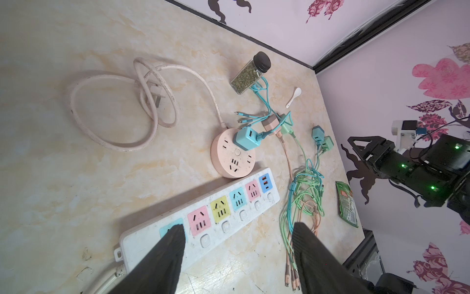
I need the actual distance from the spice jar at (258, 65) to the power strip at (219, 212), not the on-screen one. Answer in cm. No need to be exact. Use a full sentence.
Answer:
Measured point to point, the spice jar at (258, 65) and the power strip at (219, 212) are 29 centimetres apart.
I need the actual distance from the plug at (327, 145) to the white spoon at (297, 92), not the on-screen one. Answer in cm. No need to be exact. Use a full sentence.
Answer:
Measured point to point, the plug at (327, 145) and the white spoon at (297, 92) are 22 centimetres apart.
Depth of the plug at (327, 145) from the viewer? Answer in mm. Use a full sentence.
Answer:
Along the camera's viewing axis, the plug at (327, 145) is 617 millimetres out.
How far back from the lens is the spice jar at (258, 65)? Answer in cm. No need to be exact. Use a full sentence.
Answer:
The spice jar at (258, 65) lies at roughly 36 centimetres from the camera.
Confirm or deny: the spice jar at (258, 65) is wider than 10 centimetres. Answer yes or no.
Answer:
no
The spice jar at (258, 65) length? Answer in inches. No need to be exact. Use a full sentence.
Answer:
Physically, the spice jar at (258, 65) is about 4 inches in length.
